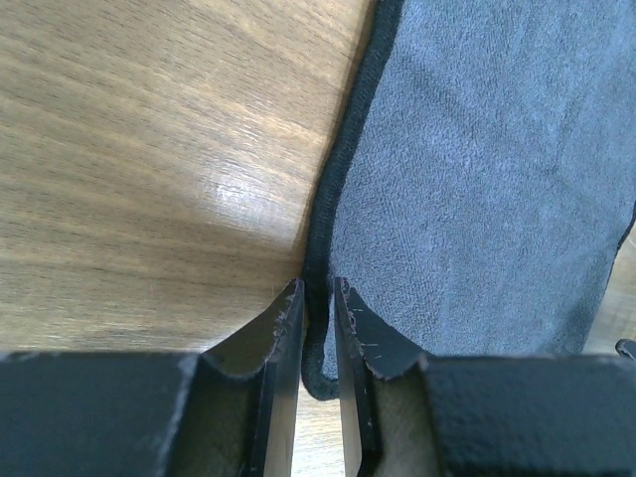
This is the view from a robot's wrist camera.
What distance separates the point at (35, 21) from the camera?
3.6 in
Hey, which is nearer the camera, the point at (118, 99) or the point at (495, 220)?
the point at (118, 99)
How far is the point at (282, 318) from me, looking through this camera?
4.0 in
